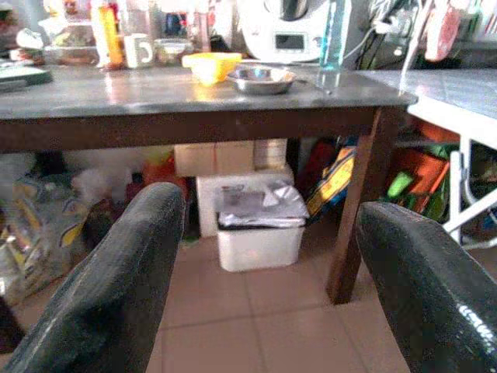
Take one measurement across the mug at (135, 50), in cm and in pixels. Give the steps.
Actual size: about 7.1 cm
Edges: (126, 52), (152, 48)
Size in pixels = sqrt((152 - 126)^2 + (52 - 48)^2) = 26 px
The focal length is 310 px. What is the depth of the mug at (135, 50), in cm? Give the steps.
Distance = focal length * actual size / size in pixels = 310 * 7.1 / 26 = 84.7 cm
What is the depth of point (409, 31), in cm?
104.8
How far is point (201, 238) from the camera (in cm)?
137.4
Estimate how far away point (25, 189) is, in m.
1.07
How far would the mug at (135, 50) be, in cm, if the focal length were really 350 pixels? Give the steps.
Distance = focal length * actual size / size in pixels = 350 * 7.1 / 26 = 95.6 cm
